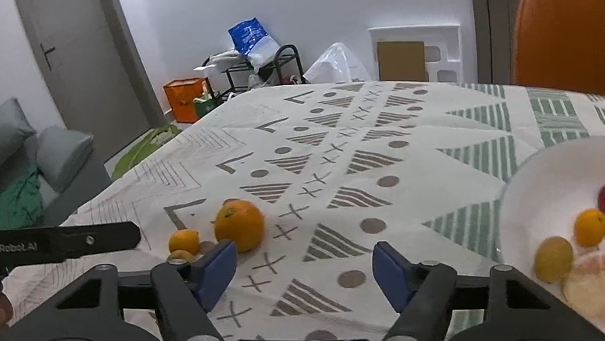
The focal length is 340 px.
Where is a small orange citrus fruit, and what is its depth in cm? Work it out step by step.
Pixel: (239, 221)
Edge pixels: (217, 212), (262, 237)
Size in the image = sqrt((262 - 217)^2 + (237 - 212)^2) = 51 px
True size: about 3.8 cm
Depth = focal length * true size / size in the image = 340 * 3.8 / 51 = 25.3 cm
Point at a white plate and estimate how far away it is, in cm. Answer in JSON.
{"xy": [559, 182], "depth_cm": 18.9}
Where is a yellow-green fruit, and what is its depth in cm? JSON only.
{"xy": [554, 255], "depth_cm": 14.6}
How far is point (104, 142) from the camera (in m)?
2.362
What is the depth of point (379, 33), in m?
1.572
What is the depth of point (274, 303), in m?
0.207
